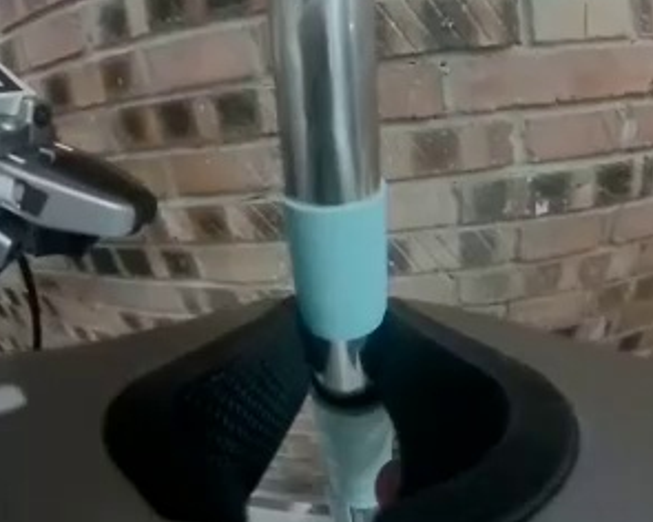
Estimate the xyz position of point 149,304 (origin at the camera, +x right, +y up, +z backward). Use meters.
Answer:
(-0.263, -0.076, -0.498)

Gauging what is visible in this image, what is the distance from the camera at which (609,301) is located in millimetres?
395

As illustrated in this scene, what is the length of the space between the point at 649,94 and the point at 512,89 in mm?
164

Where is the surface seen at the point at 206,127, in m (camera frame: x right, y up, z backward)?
(-0.125, 0.130, -0.313)

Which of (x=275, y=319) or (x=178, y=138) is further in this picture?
(x=178, y=138)

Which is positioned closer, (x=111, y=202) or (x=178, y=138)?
(x=111, y=202)

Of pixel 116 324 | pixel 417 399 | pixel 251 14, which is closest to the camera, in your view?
pixel 417 399

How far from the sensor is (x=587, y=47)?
0.21 meters

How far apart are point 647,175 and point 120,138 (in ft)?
1.99

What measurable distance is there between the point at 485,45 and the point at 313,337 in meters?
0.28

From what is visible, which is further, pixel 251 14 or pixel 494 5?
pixel 251 14

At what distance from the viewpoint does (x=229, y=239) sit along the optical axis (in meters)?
0.40

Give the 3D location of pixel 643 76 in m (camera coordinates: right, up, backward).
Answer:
(0.320, 0.155, -0.216)

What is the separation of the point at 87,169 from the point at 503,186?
37.3 cm

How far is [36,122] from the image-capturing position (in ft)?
0.68

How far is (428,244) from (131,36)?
1.272 ft

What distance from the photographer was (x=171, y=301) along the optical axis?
1.588ft

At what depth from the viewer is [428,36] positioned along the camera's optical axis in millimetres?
230

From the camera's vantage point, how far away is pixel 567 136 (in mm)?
268

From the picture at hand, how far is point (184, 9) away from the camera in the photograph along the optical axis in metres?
0.24

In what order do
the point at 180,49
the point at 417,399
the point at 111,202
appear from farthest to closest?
the point at 180,49 → the point at 111,202 → the point at 417,399

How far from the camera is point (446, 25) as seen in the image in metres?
0.22

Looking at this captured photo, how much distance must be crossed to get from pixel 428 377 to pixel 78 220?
0.22 m
